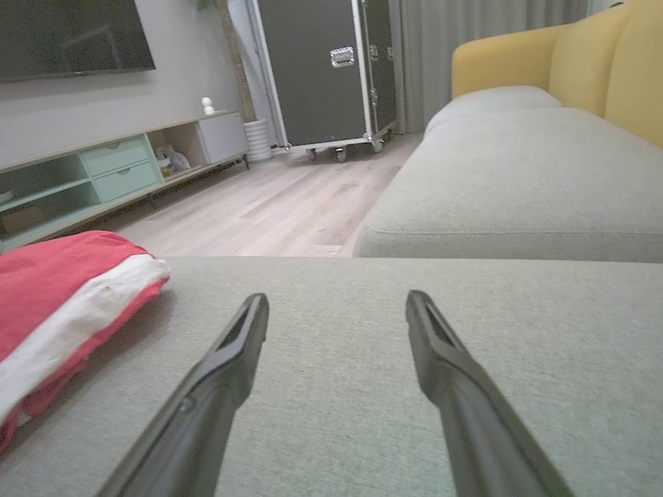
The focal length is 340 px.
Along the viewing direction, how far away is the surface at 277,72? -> Somewhere near 2.5 meters.
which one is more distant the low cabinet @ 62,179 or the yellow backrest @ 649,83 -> The more distant is the low cabinet.
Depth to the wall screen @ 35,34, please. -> It's 1.8 meters away.
